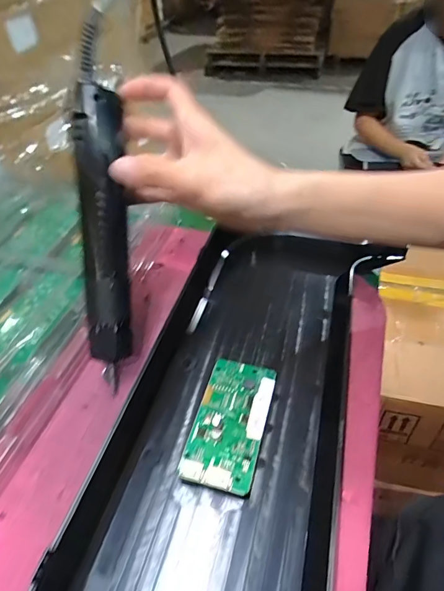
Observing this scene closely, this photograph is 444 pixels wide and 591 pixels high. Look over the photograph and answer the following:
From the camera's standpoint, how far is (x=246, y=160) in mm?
276

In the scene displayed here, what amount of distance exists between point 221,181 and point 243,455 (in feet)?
0.599

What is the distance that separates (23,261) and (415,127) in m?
1.174

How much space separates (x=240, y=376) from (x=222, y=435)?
5.1 cm

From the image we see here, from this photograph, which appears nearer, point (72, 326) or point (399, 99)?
point (72, 326)

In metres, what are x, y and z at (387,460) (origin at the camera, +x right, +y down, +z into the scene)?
(0.285, 0.283, 0.679)

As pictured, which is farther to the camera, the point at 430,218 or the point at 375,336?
the point at 375,336

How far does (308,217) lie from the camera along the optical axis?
291 millimetres

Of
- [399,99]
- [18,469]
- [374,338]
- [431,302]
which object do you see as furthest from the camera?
[399,99]

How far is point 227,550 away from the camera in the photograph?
229 millimetres

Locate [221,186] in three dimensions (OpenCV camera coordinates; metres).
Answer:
(-0.001, -0.074, 0.267)

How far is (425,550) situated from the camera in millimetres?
363

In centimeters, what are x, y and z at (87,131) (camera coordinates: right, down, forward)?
(-9.3, -11.4, 27.5)

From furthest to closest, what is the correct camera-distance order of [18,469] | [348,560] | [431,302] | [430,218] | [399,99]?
[399,99]
[431,302]
[430,218]
[18,469]
[348,560]

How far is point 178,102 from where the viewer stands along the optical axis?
0.943 feet

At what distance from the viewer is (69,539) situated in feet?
0.826

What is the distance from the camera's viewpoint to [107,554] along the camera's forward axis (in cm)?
22.8

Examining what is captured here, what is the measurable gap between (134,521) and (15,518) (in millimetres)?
76

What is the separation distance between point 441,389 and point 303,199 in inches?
17.80

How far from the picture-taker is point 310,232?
0.307 metres

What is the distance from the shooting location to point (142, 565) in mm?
227

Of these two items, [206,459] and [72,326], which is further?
[72,326]

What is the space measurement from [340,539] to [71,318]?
247 millimetres
